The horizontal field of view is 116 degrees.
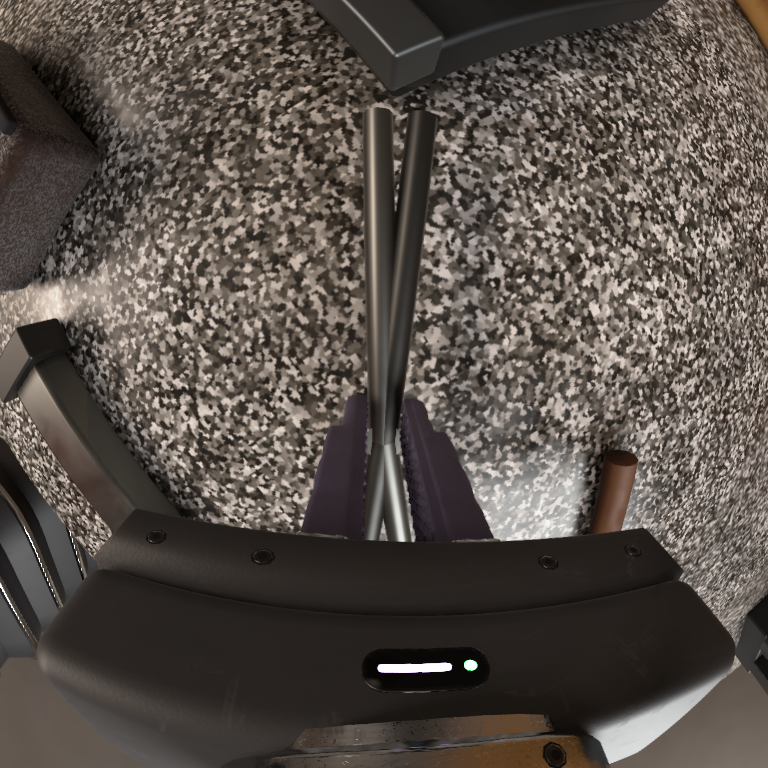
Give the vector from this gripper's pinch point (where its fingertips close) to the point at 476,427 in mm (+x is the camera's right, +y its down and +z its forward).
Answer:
(66, 13, 57)

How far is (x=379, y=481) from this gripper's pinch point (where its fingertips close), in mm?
38

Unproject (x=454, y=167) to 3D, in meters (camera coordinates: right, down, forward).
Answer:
(0.045, -0.139, 0.213)

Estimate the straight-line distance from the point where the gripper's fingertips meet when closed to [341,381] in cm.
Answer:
5.7

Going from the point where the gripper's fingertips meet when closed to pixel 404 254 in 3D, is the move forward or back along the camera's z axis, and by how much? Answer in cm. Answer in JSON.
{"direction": "back", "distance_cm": 2.9}

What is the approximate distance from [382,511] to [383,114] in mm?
225

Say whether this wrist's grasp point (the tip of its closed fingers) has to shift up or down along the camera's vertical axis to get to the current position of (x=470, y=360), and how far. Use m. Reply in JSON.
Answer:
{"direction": "up", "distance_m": 0.034}

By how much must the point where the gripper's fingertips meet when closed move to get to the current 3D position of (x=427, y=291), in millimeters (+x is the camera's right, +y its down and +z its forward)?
(28, -78, 29)

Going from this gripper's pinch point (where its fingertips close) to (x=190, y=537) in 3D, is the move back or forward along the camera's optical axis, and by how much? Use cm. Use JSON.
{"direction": "back", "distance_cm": 14.0}

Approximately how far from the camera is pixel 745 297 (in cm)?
23.7

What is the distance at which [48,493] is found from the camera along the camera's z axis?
27.9 centimetres

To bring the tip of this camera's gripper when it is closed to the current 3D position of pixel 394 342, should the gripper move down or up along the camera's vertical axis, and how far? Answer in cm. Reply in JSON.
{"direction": "up", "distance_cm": 3.9}

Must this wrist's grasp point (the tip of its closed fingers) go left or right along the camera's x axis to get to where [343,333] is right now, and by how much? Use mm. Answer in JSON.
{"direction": "left", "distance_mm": 26}

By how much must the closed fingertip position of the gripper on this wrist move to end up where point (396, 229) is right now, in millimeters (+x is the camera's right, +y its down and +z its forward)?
(6, -96, -28)

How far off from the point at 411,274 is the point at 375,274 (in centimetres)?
1.8

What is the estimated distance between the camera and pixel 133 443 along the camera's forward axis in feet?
0.863

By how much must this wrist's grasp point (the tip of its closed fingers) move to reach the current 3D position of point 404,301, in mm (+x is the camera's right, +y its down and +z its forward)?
(10, -59, -22)

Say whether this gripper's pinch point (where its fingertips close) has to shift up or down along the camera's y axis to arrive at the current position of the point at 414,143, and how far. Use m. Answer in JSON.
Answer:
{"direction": "up", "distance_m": 0.140}

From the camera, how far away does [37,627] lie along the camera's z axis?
0.316m
